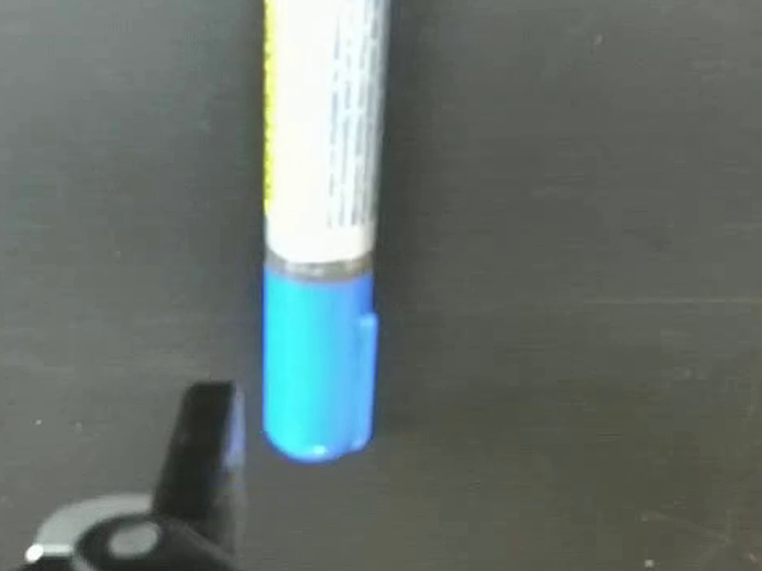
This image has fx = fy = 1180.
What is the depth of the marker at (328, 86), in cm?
18.5
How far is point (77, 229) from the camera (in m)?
0.20
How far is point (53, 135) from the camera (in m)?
0.19
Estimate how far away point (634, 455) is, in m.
0.23
